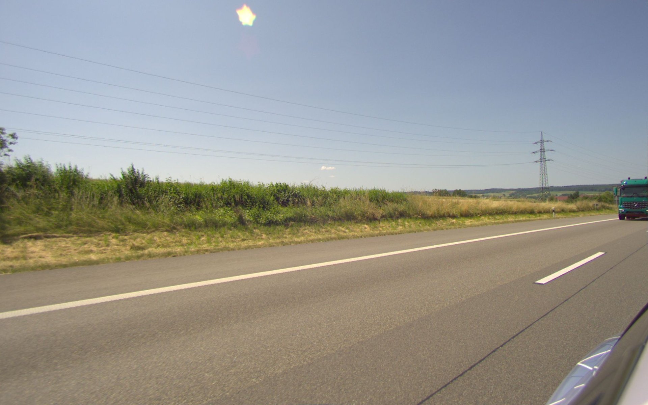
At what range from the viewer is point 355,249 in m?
10.5

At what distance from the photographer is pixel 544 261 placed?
27.2 feet

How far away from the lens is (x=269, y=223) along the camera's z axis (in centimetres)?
1527

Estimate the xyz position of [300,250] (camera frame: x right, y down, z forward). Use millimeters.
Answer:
(-613, 1554, 10497)

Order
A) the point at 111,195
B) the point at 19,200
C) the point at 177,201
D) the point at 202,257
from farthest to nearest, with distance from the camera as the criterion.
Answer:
the point at 177,201 > the point at 111,195 > the point at 19,200 > the point at 202,257

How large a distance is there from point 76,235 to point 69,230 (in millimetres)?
291

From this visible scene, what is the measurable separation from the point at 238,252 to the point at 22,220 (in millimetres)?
6711

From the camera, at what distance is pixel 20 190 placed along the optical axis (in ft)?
36.2

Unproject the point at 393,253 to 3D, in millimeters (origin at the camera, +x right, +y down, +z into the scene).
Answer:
(2136, 1528, 9730)

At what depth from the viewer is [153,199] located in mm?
13529

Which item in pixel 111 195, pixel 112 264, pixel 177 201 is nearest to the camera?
pixel 112 264

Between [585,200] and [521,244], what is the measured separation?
54554 millimetres

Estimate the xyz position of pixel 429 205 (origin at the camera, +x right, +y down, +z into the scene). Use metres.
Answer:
(7.78, 0.48, 23.82)

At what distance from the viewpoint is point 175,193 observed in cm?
1443

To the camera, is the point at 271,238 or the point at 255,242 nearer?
the point at 255,242

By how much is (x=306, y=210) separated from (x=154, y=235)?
308 inches

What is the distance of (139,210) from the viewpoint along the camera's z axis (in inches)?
505

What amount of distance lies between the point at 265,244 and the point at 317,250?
2103mm

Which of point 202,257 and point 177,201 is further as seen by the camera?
point 177,201

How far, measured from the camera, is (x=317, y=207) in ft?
59.0

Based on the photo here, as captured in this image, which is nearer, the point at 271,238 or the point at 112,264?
the point at 112,264

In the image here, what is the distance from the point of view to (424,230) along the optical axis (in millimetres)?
17425

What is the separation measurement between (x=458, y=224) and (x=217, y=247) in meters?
16.9
